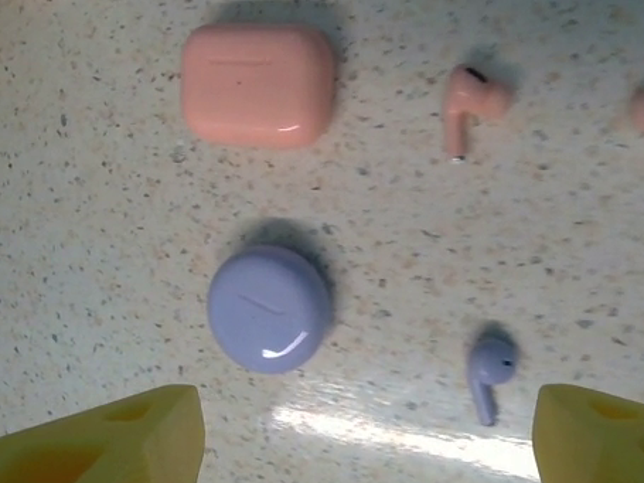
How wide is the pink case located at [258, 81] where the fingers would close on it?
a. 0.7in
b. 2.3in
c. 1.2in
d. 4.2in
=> b
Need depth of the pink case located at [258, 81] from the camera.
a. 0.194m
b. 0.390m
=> a
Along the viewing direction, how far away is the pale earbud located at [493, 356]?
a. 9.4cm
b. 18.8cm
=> b
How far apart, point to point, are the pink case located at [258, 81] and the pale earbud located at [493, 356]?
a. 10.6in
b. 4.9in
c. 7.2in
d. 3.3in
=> b
